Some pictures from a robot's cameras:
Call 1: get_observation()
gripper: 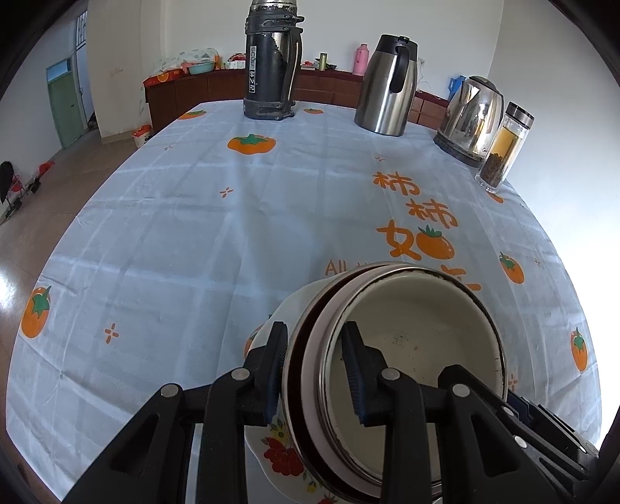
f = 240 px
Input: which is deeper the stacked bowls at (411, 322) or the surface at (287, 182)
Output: surface at (287, 182)
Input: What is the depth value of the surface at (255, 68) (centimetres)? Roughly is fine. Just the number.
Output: 37
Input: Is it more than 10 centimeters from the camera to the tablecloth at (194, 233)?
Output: Yes.
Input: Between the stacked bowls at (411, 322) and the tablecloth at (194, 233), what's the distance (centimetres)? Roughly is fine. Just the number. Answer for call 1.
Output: 23
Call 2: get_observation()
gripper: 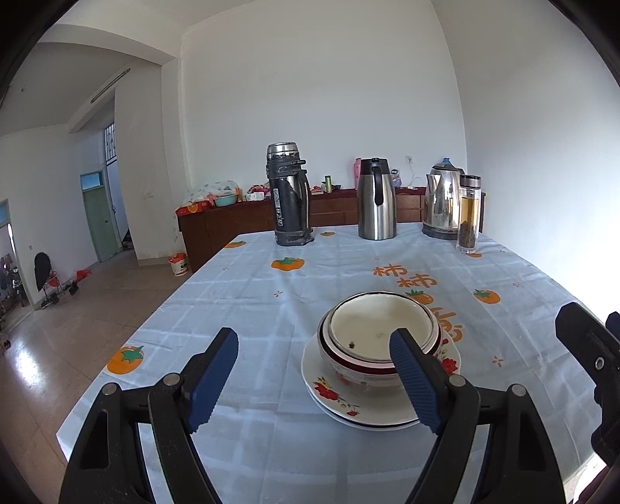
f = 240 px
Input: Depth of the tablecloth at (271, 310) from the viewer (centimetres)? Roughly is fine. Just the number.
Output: 43
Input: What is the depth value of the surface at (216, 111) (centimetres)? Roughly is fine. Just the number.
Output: 243
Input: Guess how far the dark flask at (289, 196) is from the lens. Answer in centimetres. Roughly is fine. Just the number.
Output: 70
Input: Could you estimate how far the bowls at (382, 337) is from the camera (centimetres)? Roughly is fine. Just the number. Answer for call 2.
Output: 27
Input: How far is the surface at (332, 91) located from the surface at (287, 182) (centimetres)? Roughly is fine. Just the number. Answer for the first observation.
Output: 199
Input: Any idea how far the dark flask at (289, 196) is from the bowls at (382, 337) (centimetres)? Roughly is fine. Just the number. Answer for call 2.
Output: 55
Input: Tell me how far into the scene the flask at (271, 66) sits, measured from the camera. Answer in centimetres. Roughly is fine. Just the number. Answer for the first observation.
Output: 37
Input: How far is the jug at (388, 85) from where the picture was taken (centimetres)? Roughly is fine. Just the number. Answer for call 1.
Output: 39
